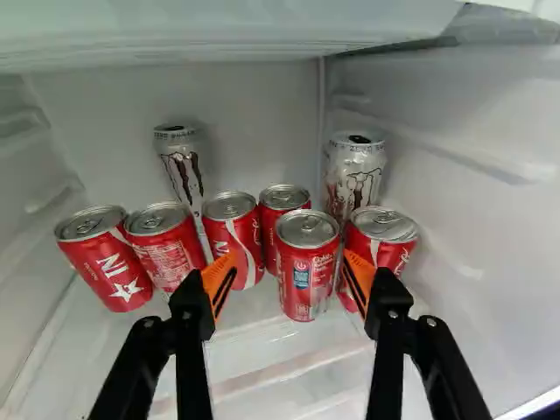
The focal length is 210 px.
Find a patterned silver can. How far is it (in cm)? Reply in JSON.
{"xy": [354, 157], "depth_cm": 19.9}
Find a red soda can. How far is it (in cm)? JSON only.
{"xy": [90, 238], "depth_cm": 17.1}
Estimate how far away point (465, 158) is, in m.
0.158
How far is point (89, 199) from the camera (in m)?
0.301
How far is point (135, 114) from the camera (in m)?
0.272
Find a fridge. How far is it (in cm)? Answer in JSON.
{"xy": [456, 78], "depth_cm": 15.2}
